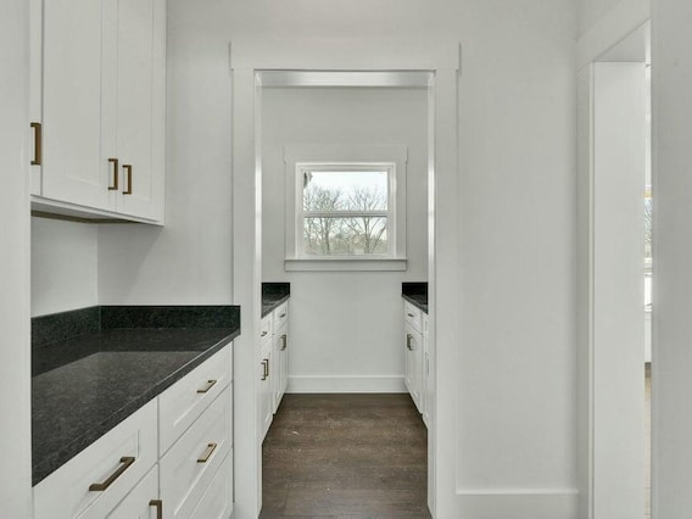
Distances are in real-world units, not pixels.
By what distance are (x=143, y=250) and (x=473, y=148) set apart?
1.55 metres

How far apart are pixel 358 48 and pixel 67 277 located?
1.56 metres

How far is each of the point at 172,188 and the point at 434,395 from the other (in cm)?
149

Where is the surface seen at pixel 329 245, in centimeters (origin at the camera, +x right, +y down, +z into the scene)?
(-15, -13, 422)

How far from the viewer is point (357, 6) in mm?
2055

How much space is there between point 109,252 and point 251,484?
1.20 meters

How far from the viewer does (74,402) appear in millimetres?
1050

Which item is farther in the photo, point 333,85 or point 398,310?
point 398,310

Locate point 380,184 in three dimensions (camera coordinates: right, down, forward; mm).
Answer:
(313, -677, 4198)

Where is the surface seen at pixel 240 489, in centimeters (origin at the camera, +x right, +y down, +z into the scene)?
(-46, 101, 204)

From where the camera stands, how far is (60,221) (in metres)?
1.82

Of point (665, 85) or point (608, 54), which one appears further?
point (608, 54)

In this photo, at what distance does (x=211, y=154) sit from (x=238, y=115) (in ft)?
0.68

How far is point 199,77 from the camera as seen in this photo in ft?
6.68

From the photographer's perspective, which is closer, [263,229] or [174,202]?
[174,202]

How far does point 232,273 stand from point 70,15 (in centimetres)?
111

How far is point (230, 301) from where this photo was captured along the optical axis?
2.06 metres

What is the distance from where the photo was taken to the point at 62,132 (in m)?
1.23

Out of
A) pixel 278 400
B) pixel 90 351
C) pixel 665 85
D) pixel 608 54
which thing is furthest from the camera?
pixel 278 400

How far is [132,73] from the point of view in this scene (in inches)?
65.7

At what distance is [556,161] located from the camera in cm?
211

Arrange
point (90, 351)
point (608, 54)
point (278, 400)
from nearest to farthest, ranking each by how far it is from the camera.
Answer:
point (90, 351), point (608, 54), point (278, 400)

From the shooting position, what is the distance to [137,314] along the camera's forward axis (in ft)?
6.72
